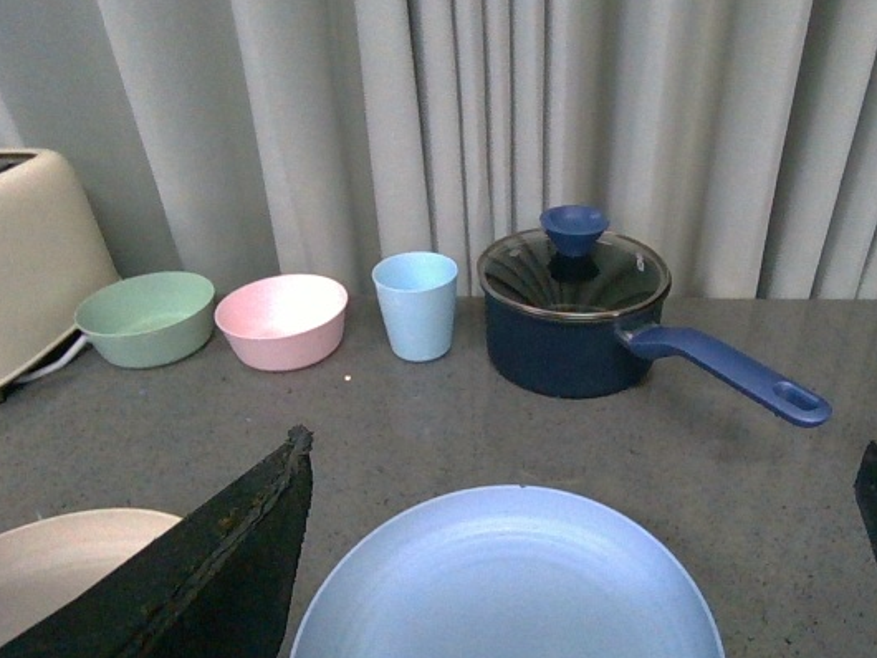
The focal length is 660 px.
With respect to the gripper tips, the lateral displacement of the beige plate near (50,559) is 11.7 inches to the left.
Straight-line range from the fingertips to the pale plate near (495,592): 13.0 inches.
In the wrist camera image, pointing straight at the beige plate near (50,559) requires the gripper to move down.
